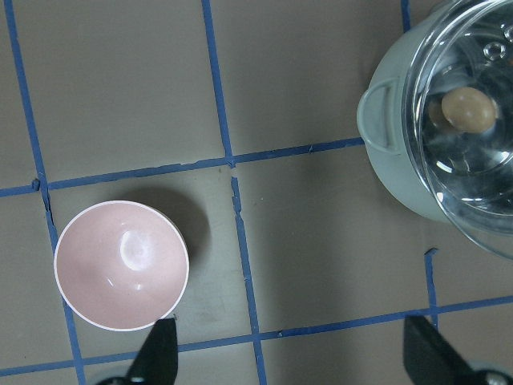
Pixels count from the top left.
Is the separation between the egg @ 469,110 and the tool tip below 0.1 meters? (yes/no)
No.

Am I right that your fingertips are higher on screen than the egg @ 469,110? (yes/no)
No.

